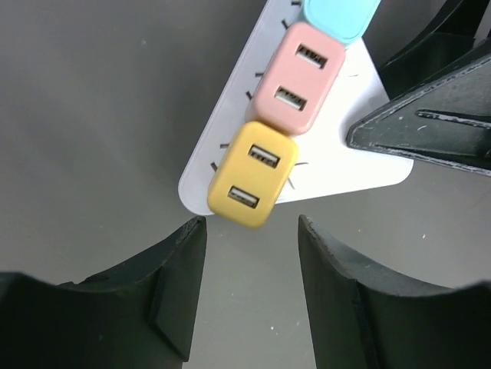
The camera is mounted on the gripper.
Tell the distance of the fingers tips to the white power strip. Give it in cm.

about 5.4 centimetres

